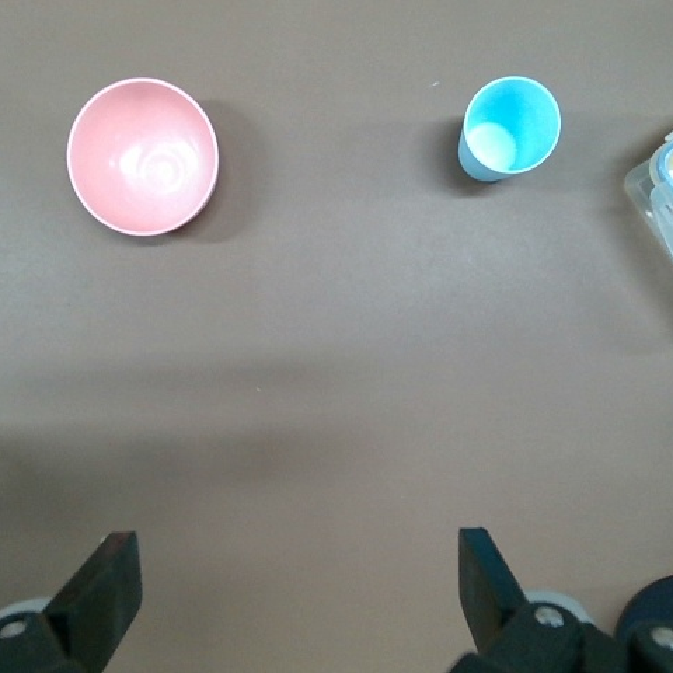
Question: Is the pink bowl located at 145,153 inside 30 centimetres of the manipulator's finger tips? Answer yes or no.
Answer: No.

